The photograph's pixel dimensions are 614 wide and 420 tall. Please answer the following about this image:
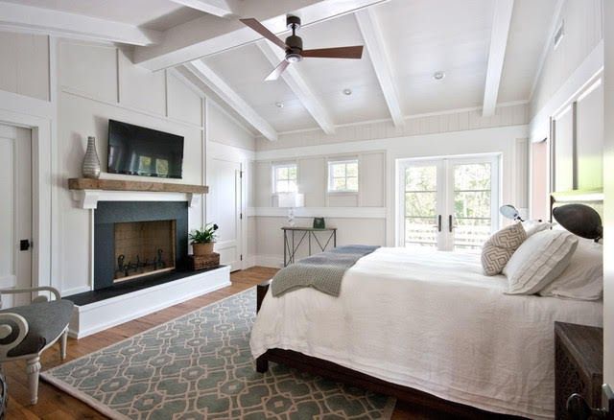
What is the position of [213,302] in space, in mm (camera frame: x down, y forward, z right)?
(1185, 4078, -1197)

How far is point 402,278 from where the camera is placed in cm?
208

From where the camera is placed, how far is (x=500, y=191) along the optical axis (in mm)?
4512

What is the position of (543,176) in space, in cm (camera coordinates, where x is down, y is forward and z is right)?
(-42, 400, 297)

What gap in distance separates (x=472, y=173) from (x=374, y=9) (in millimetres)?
2789

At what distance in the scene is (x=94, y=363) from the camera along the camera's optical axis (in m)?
2.56

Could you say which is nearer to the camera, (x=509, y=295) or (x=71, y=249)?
(x=509, y=295)

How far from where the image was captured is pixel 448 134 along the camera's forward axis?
477cm

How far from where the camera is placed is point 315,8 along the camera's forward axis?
281 cm

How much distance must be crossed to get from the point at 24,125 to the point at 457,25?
14.6 feet

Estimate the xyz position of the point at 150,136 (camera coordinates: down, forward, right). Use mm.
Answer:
(-969, 4207, -2071)

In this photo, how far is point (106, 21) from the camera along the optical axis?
3340 millimetres

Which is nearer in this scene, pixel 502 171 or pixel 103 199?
pixel 103 199

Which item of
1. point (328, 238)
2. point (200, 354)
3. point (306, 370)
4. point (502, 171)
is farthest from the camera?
point (328, 238)

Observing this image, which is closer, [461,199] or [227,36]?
[227,36]

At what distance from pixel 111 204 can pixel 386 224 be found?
154 inches

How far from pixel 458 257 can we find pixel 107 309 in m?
3.51

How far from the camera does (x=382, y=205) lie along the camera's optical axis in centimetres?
527

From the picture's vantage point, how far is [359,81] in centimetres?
444

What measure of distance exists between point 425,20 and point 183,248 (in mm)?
4249

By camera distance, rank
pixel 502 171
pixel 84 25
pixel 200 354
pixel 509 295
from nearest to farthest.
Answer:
pixel 509 295 → pixel 200 354 → pixel 84 25 → pixel 502 171

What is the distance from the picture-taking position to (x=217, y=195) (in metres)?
5.45

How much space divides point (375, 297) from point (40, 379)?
2.54m
